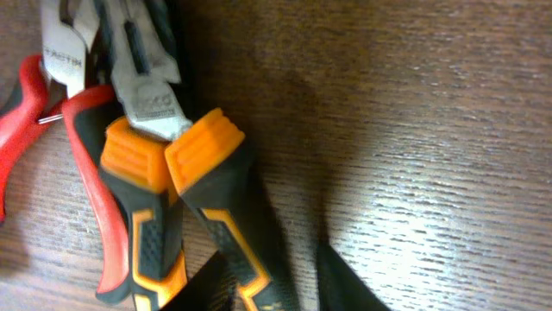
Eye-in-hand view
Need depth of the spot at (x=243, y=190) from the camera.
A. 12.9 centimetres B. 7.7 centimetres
B
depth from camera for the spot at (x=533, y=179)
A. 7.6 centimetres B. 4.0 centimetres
A
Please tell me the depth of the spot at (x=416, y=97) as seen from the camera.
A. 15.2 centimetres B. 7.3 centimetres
B
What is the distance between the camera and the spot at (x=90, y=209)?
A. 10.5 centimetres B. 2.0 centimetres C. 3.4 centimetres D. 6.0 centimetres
A
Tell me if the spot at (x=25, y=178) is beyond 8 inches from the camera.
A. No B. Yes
A
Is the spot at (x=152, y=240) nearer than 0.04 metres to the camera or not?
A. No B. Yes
A
